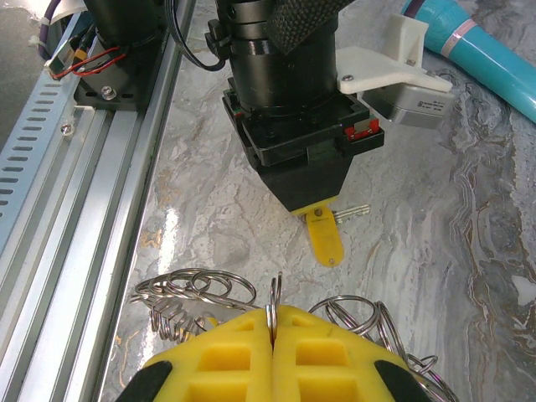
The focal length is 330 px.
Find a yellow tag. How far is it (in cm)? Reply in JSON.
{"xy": [327, 243], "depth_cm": 24.9}
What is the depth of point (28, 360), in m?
0.216
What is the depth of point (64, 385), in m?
0.209
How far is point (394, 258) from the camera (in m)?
0.248
